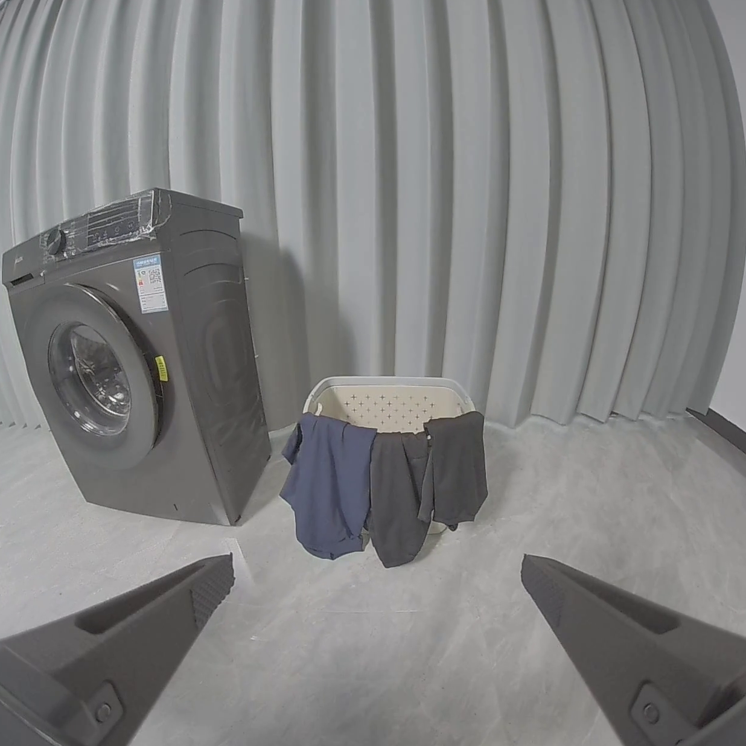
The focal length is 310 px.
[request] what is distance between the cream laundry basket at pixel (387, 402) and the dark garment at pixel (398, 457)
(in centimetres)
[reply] Approx. 27.6 cm.
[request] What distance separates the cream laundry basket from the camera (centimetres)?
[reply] Approx. 89.5 cm.
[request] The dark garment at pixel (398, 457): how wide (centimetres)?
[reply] Approx. 10.6 cm.
